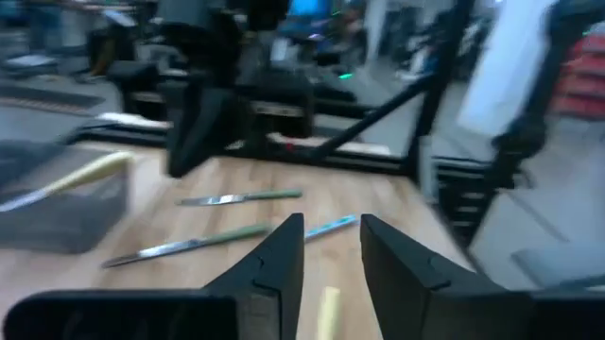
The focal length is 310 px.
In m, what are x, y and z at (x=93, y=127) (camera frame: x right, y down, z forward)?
(-0.463, -0.100, 0.663)

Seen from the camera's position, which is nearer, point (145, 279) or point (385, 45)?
point (145, 279)

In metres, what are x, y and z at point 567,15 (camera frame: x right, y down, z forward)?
(0.517, -0.310, 0.598)

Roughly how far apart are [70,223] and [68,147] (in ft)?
0.50

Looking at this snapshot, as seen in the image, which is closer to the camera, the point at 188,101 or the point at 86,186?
the point at 188,101

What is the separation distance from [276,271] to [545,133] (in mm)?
829

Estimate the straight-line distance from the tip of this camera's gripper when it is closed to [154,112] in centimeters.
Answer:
26.6

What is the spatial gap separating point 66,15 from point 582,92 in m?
6.88

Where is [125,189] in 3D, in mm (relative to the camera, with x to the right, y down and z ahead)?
(-260, 24, 440)

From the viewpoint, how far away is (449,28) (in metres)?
0.57

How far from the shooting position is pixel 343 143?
0.69 m

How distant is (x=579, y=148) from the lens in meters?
4.36

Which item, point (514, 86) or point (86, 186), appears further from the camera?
point (514, 86)

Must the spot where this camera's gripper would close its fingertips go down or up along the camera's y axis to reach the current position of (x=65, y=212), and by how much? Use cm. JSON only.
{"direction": "down", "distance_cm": 2.7}

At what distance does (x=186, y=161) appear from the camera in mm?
239

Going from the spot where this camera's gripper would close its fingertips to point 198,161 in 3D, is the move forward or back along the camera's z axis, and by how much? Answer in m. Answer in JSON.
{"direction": "forward", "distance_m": 0.138}

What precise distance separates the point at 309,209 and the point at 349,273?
15.4cm

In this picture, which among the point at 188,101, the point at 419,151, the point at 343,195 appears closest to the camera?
the point at 188,101

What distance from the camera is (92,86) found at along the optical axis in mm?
3626

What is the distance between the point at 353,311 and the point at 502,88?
13.914 ft

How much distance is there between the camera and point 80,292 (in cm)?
3.5

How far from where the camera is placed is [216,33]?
0.763ft

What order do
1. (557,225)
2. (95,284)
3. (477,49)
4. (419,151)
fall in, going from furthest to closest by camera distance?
(477,49), (557,225), (419,151), (95,284)

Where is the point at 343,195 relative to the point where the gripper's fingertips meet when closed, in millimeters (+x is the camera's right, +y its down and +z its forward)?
(65, 24, 489)

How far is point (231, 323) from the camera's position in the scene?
0.04 metres

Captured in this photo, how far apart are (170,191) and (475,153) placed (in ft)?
11.87

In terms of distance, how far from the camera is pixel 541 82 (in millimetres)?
646
